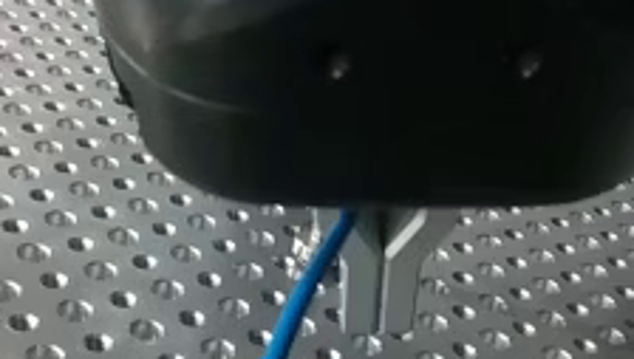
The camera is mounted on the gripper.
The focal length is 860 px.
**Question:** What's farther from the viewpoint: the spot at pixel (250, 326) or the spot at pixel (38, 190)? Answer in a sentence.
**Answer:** I think the spot at pixel (38, 190).

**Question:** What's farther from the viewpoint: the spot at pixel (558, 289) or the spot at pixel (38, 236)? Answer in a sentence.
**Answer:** I think the spot at pixel (558, 289).

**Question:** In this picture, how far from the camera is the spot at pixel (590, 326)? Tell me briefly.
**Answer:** Estimated at 28.2 cm.

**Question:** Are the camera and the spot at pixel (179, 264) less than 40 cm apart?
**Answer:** yes

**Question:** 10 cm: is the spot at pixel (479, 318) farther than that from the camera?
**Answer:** yes

